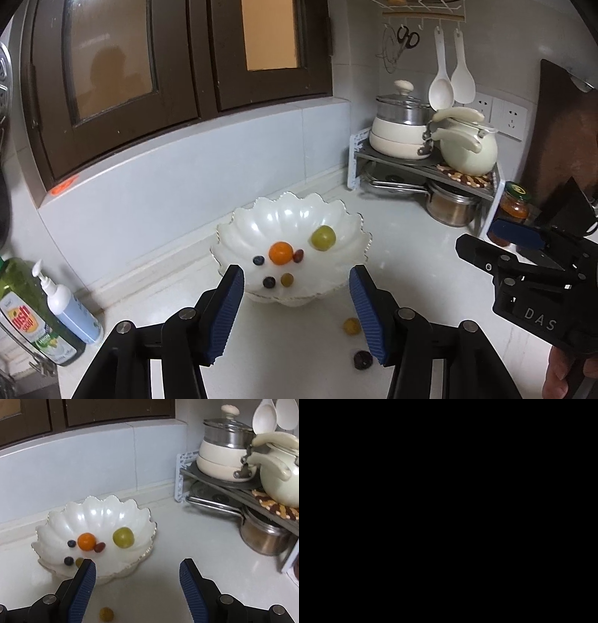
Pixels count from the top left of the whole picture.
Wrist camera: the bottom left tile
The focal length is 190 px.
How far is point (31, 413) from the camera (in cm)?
40.6
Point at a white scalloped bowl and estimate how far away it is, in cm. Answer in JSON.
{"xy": [55, 527], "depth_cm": 46.0}
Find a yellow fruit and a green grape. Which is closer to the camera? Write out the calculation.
Yellow fruit: at (106, 614), depth ≈ 28.5 cm
Green grape: at (123, 537), depth ≈ 41.9 cm
Compare the depths: 28.5 < 41.9
Closer to the camera: yellow fruit
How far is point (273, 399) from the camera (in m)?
0.303
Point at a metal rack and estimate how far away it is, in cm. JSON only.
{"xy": [242, 493], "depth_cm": 39.6}
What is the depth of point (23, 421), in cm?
40.6
